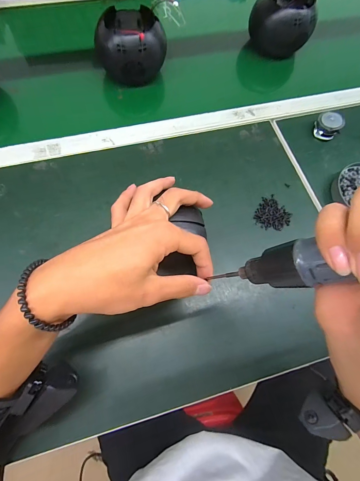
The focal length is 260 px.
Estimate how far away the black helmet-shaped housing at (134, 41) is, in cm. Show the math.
Opposite edges: (141, 4), (141, 86)
Actual size: about 15.6 cm
Size in the image = 86 - 4 = 82 px
Distance from the camera = focal length * actual size / size in the image = 260 * 15.6 / 82 = 49.5 cm
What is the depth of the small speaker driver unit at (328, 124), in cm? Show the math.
Opposite edges: (313, 125), (344, 125)
Actual size: about 5.8 cm
Size in the image = 344 - 313 = 31 px
Distance from the camera = focal length * actual size / size in the image = 260 * 5.8 / 31 = 48.6 cm
